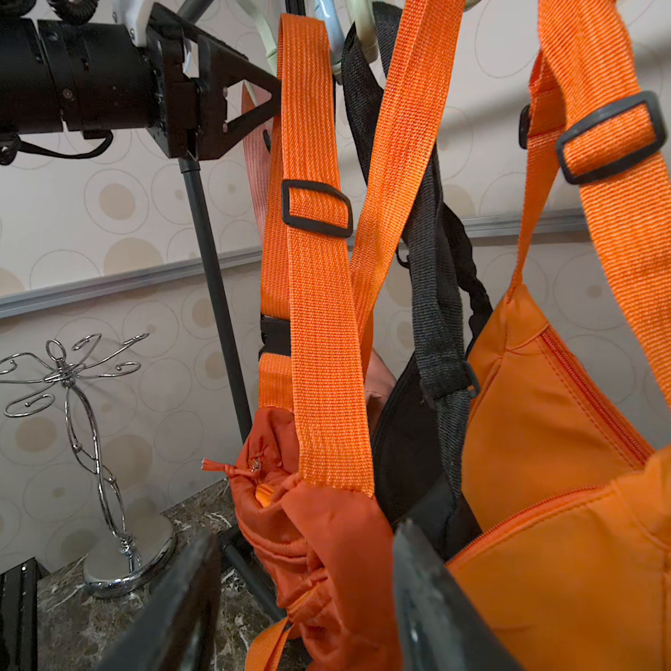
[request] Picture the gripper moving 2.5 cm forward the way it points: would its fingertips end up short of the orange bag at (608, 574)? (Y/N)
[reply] Y
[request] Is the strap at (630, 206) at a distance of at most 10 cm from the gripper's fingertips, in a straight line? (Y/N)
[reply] N
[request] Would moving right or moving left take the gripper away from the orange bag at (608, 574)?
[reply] left
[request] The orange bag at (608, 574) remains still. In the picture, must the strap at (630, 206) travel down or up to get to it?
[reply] down
